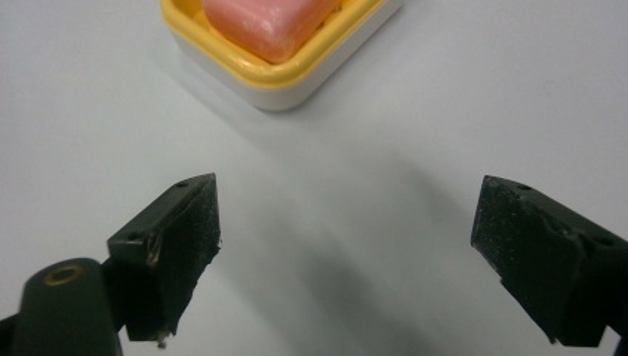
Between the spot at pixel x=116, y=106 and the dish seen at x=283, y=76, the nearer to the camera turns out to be the dish seen at x=283, y=76.
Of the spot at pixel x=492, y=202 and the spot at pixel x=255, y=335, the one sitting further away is the spot at pixel x=255, y=335.
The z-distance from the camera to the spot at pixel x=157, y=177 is 17 centimeters.
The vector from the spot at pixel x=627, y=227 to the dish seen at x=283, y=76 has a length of 18 centimeters.
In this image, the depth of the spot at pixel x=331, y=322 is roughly 14 centimeters.
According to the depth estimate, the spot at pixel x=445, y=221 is 16 centimeters from the camera.
